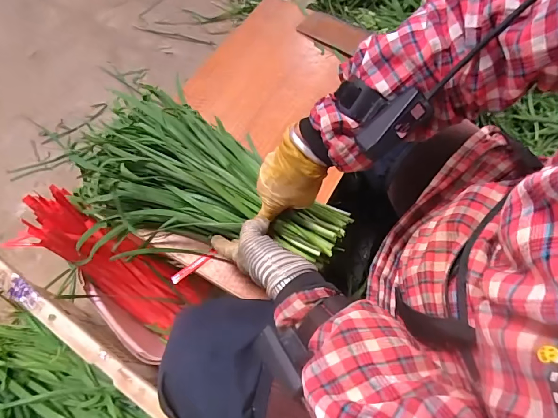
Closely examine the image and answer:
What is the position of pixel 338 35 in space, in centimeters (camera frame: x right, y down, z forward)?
(12.8, -37.1, 75.2)

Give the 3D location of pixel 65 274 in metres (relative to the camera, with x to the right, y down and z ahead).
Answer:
(-0.490, 0.151, 0.811)

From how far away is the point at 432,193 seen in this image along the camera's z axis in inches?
17.86

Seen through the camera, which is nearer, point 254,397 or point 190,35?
point 254,397

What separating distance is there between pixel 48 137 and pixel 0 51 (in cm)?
38.6

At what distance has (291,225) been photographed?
46.6 centimetres

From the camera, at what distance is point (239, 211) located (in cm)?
49.7

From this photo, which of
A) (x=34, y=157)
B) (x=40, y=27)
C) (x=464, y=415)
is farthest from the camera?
(x=40, y=27)

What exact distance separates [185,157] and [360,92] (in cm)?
27.8

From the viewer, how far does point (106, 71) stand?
3.667ft

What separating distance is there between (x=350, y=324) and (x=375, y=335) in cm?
2.2

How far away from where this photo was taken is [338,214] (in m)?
0.49

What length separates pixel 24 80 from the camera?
1072mm

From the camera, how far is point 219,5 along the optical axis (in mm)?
1247

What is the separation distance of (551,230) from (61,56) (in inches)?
52.87

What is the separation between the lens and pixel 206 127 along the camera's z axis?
0.57m

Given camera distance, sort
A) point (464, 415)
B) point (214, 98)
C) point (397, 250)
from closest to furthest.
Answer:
point (464, 415)
point (397, 250)
point (214, 98)

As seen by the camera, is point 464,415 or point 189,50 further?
point 189,50

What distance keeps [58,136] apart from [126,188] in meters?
0.66

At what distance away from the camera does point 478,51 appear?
0.927 ft

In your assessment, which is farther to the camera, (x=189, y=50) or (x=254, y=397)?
(x=189, y=50)

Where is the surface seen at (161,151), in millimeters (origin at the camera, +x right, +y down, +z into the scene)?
(-175, -85, 525)

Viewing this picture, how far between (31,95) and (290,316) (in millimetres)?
1130
